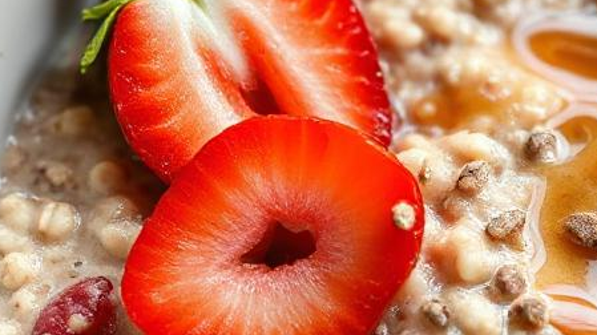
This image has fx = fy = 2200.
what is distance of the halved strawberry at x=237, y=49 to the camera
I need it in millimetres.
238

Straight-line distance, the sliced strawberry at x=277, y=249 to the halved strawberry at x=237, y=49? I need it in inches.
0.9

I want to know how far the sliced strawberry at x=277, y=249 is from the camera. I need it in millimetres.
230

